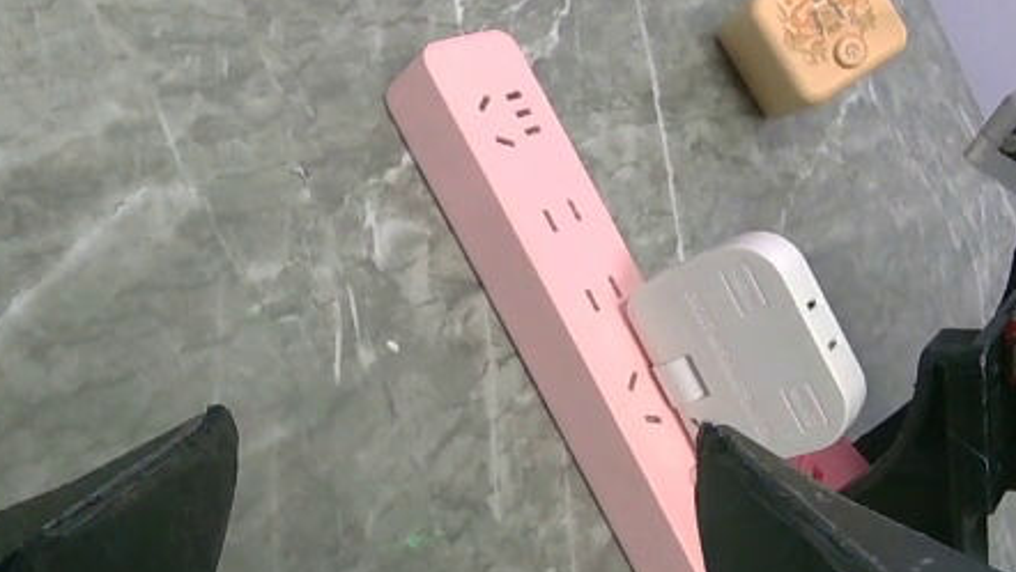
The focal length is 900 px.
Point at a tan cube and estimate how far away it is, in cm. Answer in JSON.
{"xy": [826, 26], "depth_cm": 39.1}
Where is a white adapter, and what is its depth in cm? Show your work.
Pixel: (739, 331)
Edges: (699, 254), (799, 454)
Size in pixels = √((799 - 699)² + (454 - 254)²) = 224 px
Actual size ≈ 6.5 cm
Distance = focal length × actual size / size in pixels = 900 × 6.5 / 224 = 26.1 cm
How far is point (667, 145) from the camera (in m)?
0.386
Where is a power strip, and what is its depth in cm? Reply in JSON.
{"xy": [472, 113], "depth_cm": 27.5}
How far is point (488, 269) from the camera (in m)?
0.286
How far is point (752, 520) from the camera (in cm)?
11.5
